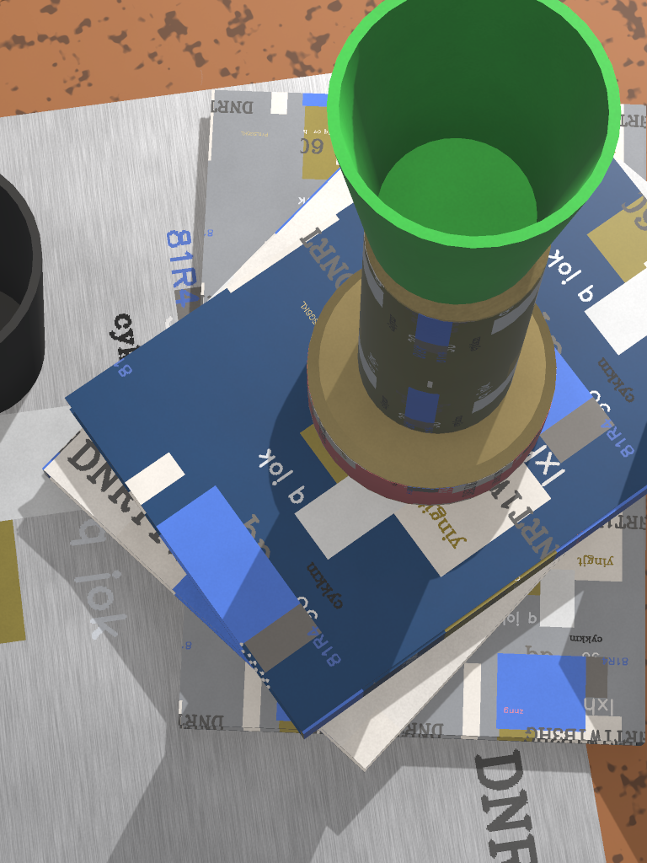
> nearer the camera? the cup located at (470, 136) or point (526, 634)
the cup located at (470, 136)
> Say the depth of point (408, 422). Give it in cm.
74.3 cm
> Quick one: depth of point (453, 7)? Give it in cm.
57.2 cm
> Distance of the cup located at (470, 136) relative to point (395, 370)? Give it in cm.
9.2 cm
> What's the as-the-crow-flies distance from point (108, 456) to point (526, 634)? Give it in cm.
16.2 cm
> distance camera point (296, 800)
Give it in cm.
79.7 cm
